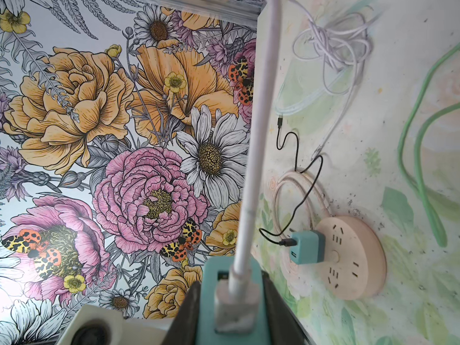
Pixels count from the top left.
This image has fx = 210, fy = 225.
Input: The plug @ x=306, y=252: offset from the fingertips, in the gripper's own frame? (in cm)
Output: Right: 11 cm, down: 14 cm, forward: 15 cm
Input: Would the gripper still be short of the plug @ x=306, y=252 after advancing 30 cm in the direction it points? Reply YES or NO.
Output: NO
